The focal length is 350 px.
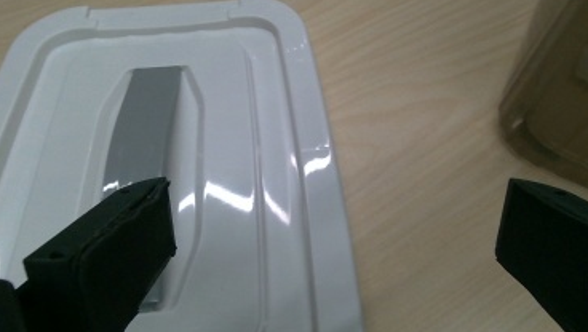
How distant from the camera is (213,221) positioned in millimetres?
157

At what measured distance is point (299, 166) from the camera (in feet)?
0.560

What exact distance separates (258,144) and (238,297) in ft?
0.246

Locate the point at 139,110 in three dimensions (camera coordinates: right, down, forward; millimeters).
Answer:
(-76, -27, 174)

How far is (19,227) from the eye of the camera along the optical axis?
0.157 m

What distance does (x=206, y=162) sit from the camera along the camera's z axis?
0.173 m

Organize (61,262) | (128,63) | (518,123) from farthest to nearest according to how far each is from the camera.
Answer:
(128,63) → (518,123) → (61,262)

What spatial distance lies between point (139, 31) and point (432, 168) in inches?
7.36

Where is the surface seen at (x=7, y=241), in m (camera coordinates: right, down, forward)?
(-0.126, 0.033, 0.153)

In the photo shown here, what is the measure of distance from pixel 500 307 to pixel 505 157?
76 mm

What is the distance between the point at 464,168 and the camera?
170 mm

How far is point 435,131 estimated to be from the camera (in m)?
0.182

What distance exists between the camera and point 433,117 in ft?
0.611

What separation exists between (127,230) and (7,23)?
0.239 meters

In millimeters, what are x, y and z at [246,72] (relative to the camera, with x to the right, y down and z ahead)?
(-27, -54, 202)

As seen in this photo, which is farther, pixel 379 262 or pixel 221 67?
pixel 221 67

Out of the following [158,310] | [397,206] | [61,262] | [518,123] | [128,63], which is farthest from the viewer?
[128,63]

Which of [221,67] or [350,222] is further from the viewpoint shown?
[221,67]

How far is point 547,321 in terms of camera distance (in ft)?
0.442

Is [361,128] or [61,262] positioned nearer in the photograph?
[61,262]

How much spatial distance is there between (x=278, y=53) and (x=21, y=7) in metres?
0.176

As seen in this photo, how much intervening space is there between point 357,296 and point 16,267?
0.144 m

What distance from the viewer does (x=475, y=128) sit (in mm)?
182
